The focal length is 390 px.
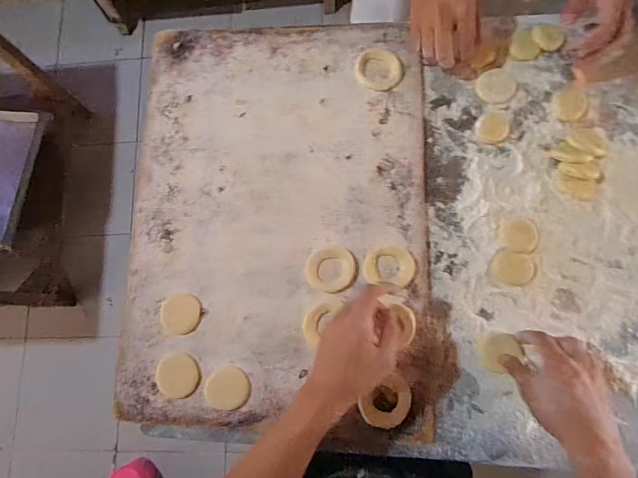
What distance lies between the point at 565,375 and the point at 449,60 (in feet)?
1.382

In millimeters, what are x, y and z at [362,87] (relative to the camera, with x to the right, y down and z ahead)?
(63, -230, 595)

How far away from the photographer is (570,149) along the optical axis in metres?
0.582

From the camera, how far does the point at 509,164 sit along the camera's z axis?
1.922 feet

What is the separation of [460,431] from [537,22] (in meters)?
0.603

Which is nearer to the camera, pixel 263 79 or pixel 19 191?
pixel 263 79

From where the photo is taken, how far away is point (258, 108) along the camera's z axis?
588mm

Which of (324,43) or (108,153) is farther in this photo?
(108,153)

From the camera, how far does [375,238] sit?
55.5cm

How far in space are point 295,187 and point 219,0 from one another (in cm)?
153.7

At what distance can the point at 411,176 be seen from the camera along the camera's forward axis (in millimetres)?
573

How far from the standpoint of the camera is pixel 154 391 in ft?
1.686

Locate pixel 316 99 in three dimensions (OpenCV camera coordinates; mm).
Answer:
(-7, -214, 595)

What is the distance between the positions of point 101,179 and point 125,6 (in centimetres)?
76.2

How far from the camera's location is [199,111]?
588 millimetres

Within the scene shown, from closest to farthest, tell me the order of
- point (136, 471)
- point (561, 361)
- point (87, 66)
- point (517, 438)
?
point (561, 361) → point (517, 438) → point (136, 471) → point (87, 66)

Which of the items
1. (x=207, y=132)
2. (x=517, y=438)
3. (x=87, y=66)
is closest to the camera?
(x=517, y=438)

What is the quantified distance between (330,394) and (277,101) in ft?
1.398

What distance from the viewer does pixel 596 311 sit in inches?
21.42

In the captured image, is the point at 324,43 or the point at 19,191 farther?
the point at 19,191

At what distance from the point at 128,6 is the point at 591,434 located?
6.701 feet

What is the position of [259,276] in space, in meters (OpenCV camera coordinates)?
(-0.086, 0.053, 0.543)

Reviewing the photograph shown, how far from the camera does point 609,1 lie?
52.5 cm
